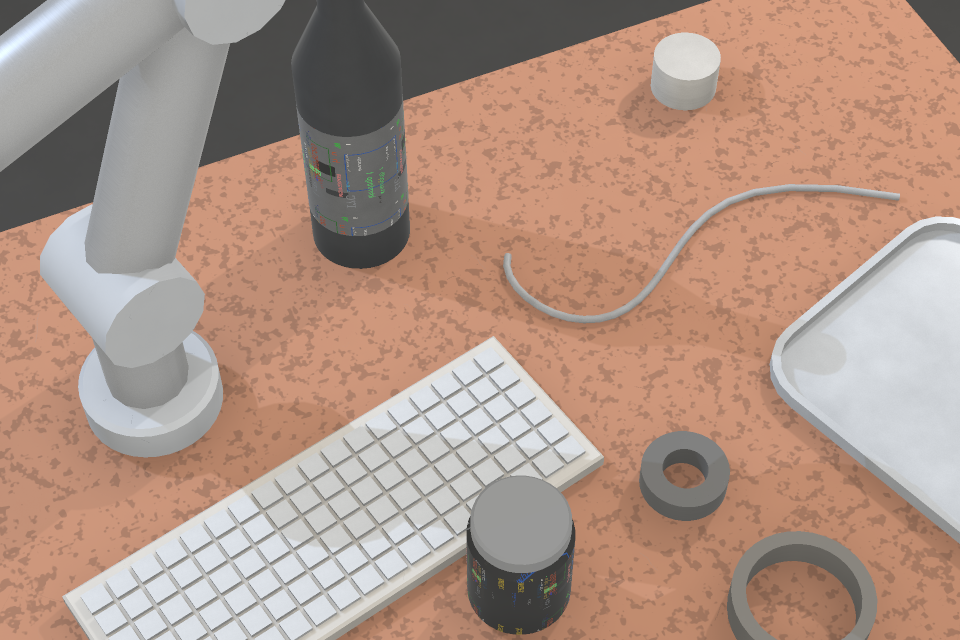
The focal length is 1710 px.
I'd like the distance from the camera to the keyboard at pixel 344,515. In metres, please. Answer: approx. 1.166 m
If I drew a straight line from the keyboard at pixel 344,515 to pixel 186,605, how long would it be (metres)? Answer: approx. 0.122 m
Depth reading at the jar at pixel 520,555 (metres)? Answer: approx. 1.054 m
How much distance lies between pixel 303,68 and the jar at pixel 520,555, point to point (metres)? Answer: approx. 0.366 m
How far is pixel 245,503 from me, looking through this camera (metres)? Answer: approx. 1.172 m
Could you estimate how far pixel 523,583 is from the camera (metres)? Answer: approx. 1.067 m
